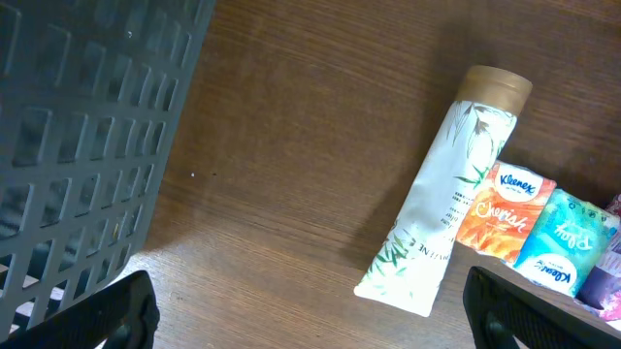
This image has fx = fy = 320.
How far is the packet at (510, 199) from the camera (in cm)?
25.9
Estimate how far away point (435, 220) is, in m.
0.250
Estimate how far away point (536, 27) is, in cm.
26.7
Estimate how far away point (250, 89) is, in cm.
29.7
